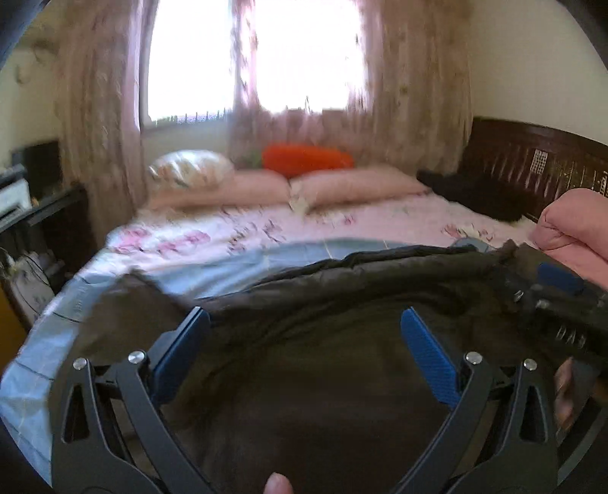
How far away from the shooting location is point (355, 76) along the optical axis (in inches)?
42.04

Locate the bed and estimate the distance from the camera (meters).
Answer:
[246,235], 0.671 meters

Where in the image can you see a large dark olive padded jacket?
(315, 364)

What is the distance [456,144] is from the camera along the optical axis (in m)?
1.281

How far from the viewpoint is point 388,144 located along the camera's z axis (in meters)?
1.271

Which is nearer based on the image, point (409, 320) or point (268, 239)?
point (409, 320)

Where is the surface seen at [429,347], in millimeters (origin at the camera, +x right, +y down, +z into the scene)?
(53, 45, 81)

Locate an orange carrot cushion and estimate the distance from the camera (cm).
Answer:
(307, 158), 113.8 cm

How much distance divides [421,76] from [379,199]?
97.9cm

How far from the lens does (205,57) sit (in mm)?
957

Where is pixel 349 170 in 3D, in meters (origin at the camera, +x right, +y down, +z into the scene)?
(0.230, -0.368, 1.135)

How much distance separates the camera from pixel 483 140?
116.1 cm

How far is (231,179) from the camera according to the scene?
0.968 metres

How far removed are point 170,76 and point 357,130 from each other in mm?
1215

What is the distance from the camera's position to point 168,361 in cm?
6.9

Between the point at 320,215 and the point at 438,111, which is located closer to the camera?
the point at 320,215

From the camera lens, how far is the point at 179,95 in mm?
1056

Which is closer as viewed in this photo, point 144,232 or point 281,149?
point 144,232

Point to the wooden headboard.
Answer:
(532, 163)

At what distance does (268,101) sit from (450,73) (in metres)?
1.270

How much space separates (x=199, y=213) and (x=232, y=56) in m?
0.884

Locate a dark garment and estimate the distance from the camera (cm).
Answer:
[471,193], 85.1 cm
